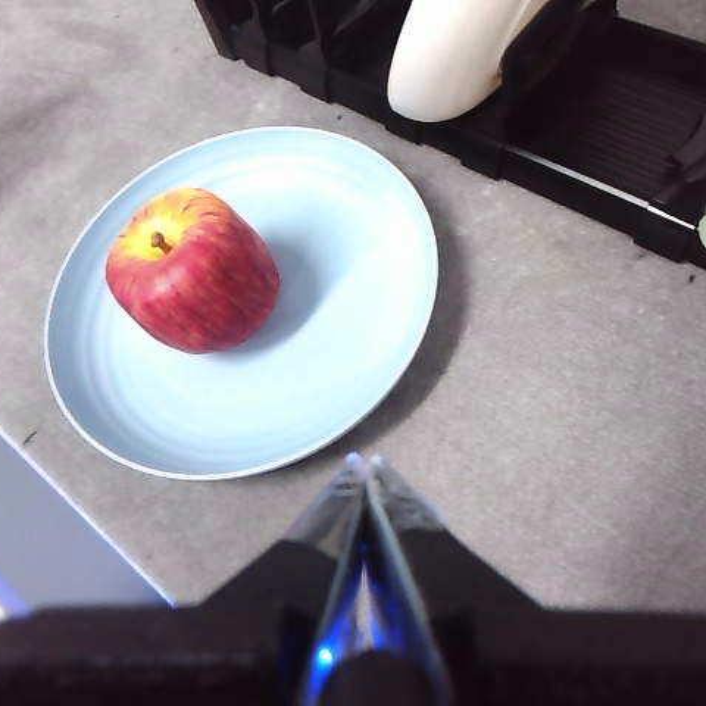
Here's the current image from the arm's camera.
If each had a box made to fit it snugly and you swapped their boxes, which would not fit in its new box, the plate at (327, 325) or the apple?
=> the plate
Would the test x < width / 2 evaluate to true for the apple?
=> yes
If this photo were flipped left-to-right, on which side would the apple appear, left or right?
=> right
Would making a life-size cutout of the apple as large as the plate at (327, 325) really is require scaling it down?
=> no
